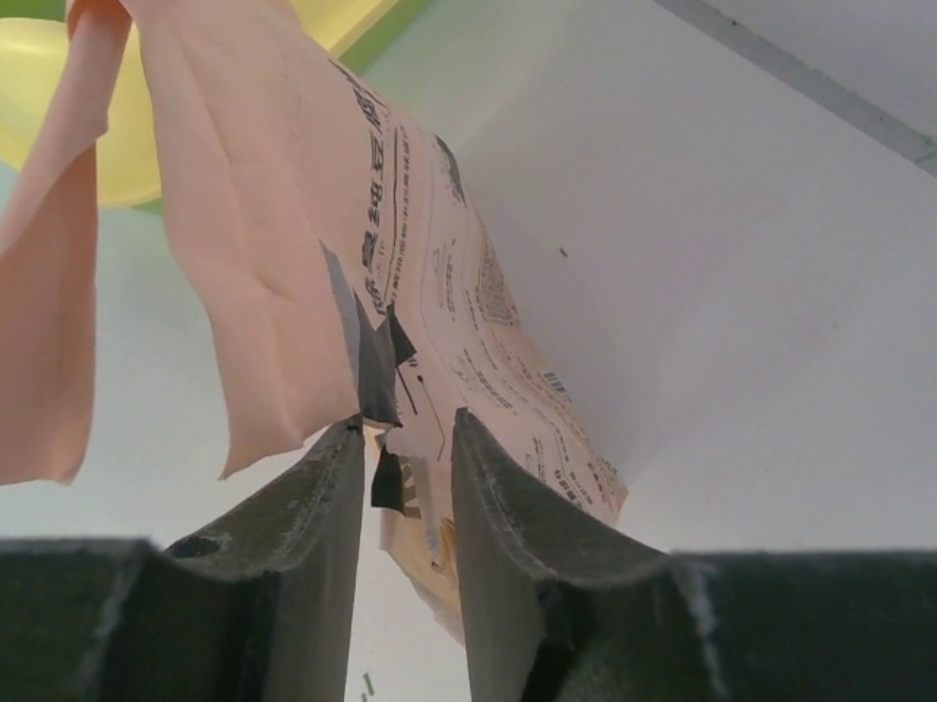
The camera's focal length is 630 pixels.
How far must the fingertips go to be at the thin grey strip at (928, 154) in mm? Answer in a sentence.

The gap between the jaw tips and the thin grey strip at (928, 154) is about 409 millimetres.

